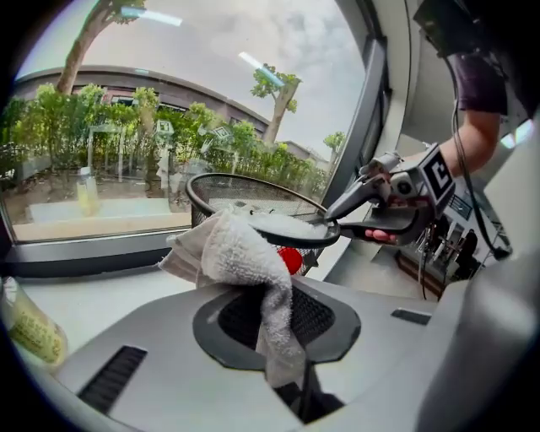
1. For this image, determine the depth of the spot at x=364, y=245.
1.393m.
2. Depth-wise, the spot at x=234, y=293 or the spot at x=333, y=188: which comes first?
The spot at x=234, y=293.
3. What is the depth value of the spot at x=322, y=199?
0.910m.
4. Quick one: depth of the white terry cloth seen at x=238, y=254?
0.076m.
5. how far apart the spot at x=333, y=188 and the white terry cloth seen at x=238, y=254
0.936m.
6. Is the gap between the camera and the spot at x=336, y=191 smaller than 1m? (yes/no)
Yes.
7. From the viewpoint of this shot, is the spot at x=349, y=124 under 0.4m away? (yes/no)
No.
